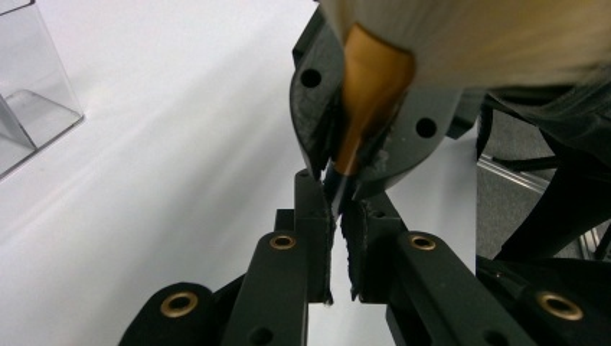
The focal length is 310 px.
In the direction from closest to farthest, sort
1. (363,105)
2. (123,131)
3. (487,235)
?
(363,105) < (123,131) < (487,235)

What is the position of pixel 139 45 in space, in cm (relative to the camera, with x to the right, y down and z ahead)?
(-16.3, -12.5, 30.4)

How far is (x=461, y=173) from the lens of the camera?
290 mm

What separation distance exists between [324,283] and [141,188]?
0.176 m

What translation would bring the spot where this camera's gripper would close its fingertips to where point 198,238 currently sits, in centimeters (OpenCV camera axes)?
(-7.8, 3.4, 8.6)

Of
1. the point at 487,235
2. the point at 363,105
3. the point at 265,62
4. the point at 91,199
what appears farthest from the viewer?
the point at 487,235

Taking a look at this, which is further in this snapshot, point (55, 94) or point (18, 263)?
point (55, 94)

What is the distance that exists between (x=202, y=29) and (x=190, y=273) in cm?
27.1

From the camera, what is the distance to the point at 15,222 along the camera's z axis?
7.16 inches

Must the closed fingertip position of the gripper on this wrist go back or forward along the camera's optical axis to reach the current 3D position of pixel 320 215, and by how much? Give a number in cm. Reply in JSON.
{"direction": "back", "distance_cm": 3.0}

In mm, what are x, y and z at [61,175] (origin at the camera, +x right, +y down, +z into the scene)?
(-162, 1, 206)

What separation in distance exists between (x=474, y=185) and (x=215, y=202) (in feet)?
0.749

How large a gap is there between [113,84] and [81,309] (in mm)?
185

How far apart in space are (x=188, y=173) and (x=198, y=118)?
2.25 inches

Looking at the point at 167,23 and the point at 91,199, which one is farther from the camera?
the point at 167,23

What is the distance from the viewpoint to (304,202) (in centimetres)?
9.0

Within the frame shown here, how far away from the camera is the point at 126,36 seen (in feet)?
1.010

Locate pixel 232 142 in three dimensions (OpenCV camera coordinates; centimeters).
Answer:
(-5.9, -2.5, 25.4)

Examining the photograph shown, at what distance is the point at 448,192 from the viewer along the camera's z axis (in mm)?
273

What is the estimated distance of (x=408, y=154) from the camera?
0.078m

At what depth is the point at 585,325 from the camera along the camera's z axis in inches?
2.07

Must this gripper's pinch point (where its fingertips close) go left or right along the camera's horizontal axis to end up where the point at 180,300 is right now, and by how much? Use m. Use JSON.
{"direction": "left", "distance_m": 0.033}

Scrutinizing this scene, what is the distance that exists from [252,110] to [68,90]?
13.4cm

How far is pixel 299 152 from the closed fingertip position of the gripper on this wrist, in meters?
0.153

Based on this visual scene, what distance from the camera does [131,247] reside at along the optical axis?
18.8 centimetres

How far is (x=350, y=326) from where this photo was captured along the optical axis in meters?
0.188
